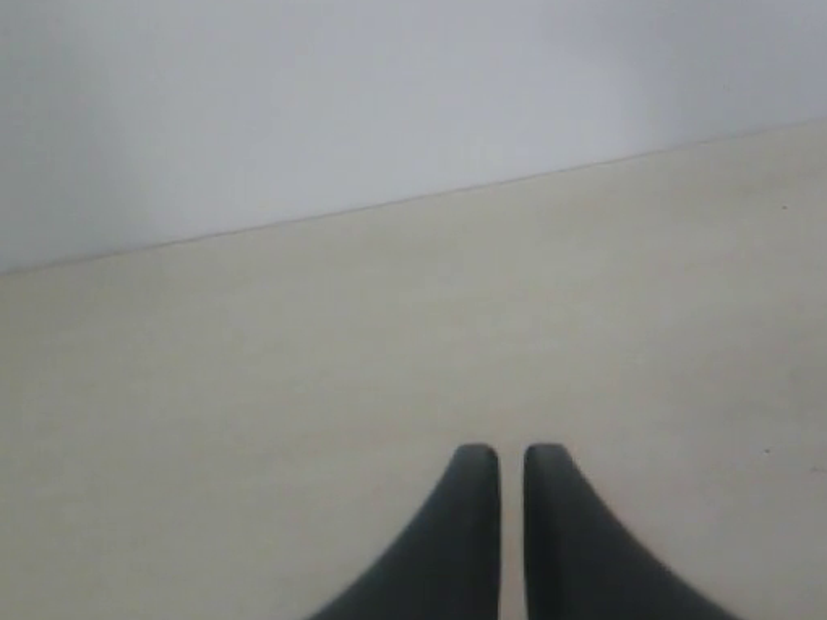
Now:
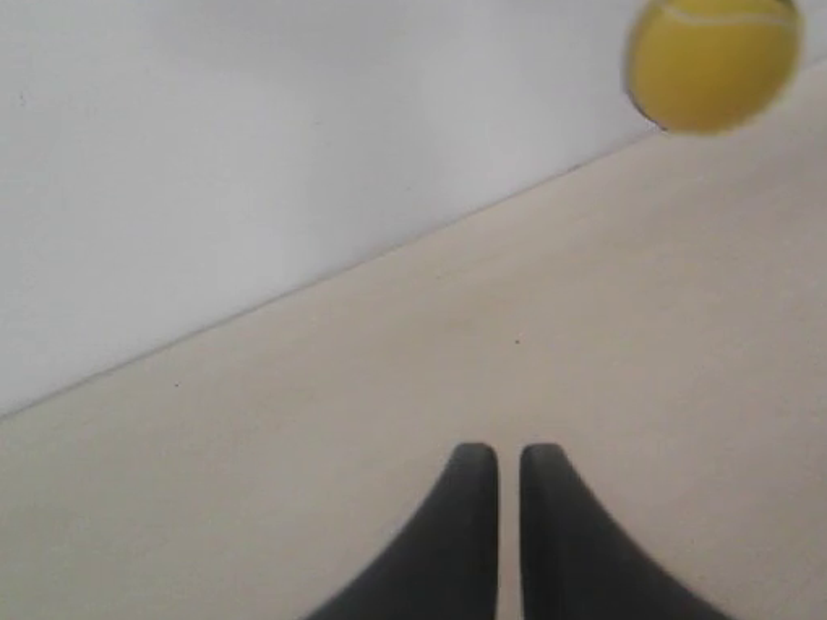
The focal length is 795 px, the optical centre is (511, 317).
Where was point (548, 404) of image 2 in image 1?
[790, 243]
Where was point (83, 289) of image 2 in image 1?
[469, 108]
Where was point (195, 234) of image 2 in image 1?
[551, 83]
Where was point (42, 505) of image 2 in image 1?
[412, 241]
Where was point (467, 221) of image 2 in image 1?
[763, 126]
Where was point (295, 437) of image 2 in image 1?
[587, 233]
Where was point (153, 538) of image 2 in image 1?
[479, 268]
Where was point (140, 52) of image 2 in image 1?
out of view
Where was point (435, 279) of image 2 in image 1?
[722, 159]
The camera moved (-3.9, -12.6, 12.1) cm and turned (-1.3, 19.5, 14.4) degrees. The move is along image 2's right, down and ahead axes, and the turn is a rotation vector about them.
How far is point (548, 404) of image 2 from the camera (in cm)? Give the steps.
In image 1: (790, 243)
Lens distortion: small
Without the rotation = (790, 243) rotated by (1.3, -19.5, -14.4) degrees = (484, 198)
Parallax in y = 198 - 404 = -206 px
Pixels from centre = 198 - 317 = -119 px
Depth = (focal length × move down - pixels from centre × move ahead) / parallax = (795 × (-12.6) - (-119) × 12.1) / (-206) = (-10017 - (-1439.9)) / (-206) = -8577.1 / (-206) = 41.6 cm
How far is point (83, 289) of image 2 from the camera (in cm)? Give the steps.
In image 1: (469, 108)
Lens distortion: small
Without the rotation = (469, 108) rotated by (1.3, -19.5, -14.4) degrees = (122, 123)
Parallax in y = 123 - 289 = -166 px
Pixels from centre = 123 - 317 = -194 px
Depth = (focal length × move down - pixels from centre × move ahead) / parallax = (795 × (-12.6) - (-194) × 12.1) / (-166) = (-10017 - (-2347.4)) / (-166) = -7669.6 / (-166) = 46.2 cm
